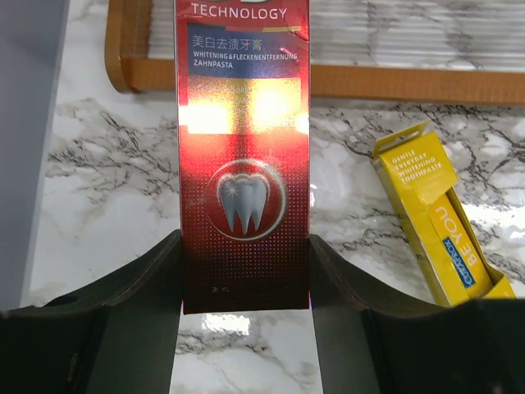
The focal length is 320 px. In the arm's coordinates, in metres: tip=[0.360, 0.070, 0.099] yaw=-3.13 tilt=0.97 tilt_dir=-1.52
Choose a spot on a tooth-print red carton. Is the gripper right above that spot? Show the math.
Tooth-print red carton: at (243, 57)
Spot straight below the gripper: (250, 241)
Error right in the image ≈ 0.000 m
Error up in the image ≈ 0.074 m
Image right, in the arm's axes = (cos(yaw), sin(yaw)) = (cos(-3.13), sin(-3.13)) = (-1.000, -0.012)
Image up, in the arm's axes = (-sin(yaw), cos(yaw)) = (0.012, -1.000)
Move = error right × image right + error up × image up = 0.000 × (-1.000, -0.012) + 0.074 × (0.012, -1.000) = (0.001, -0.074) m
Goal = tip + move = (0.360, 0.070) + (0.001, -0.074) = (0.361, -0.004) m
Length of the move = √(0.001² + (-0.074)²) = 0.074 m
Lined up (within 0.02 m)? 0.074 ≥ 0.02, so no
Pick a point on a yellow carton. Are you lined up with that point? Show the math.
Yellow carton: at (413, 166)
Spot straight below the gripper: (250, 241)
Error right in the image ≈ 0.094 m
Error up in the image ≈ 0.044 m
Image right, in the arm's axes = (cos(yaw), sin(yaw)) = (cos(-3.13), sin(-3.13)) = (-1.000, -0.012)
Image up, in the arm's axes = (-sin(yaw), cos(yaw)) = (0.012, -1.000)
Move = error right × image right + error up × image up = 0.094 × (-1.000, -0.012) + 0.044 × (0.012, -1.000) = (-0.093, -0.045) m
Goal = tip + move = (0.360, 0.070) + (-0.093, -0.045) = (0.267, 0.025) m
Length of the move = √((-0.093)² + (-0.045)²) = 0.103 m
Lined up (within 0.02 m)? 0.103 ≥ 0.02, so no
